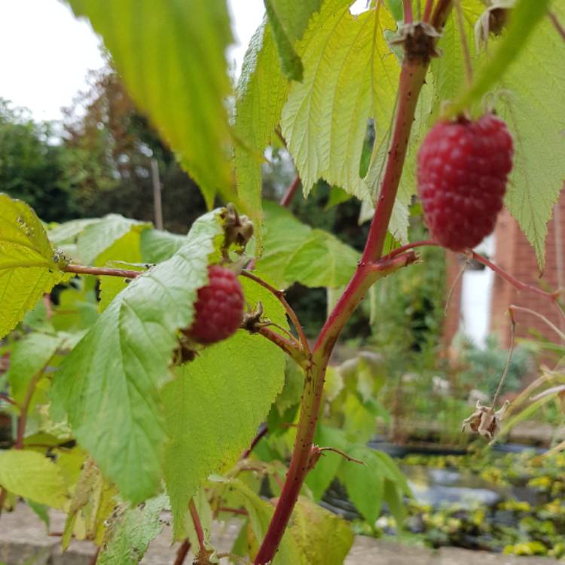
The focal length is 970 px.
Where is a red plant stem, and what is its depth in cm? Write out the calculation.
Position in the image: (395, 157)
Opposite edges: (371, 261), (416, 60)
Size in pixels = √((416 - 371)² + (261 - 60)²) = 206 px
True size ≈ 4.6 cm
Distance from the camera = focal length × true size / size in pixels = 970 × 4.6 / 206 = 21.7 cm
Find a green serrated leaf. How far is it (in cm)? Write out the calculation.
Position in the image: (132, 365)
Opposite edges: (99, 465), (207, 214)
Size in pixels = √((207 - 99)² + (465 - 214)²) = 273 px
True size ≈ 5.6 cm
Distance from the camera = focal length × true size / size in pixels = 970 × 5.6 / 273 = 19.9 cm
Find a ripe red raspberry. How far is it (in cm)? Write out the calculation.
Position in the image: (464, 178)
Opposite edges: (452, 249), (474, 121)
Size in pixels = √((474 - 452)² + (249 - 121)²) = 130 px
True size ≈ 2.5 cm
Distance from the camera = focal length × true size / size in pixels = 970 × 2.5 / 130 = 18.7 cm
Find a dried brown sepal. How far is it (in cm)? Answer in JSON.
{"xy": [418, 41], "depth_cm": 20.1}
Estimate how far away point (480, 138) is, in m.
0.187
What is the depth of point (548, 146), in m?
0.248
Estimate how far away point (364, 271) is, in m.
0.227
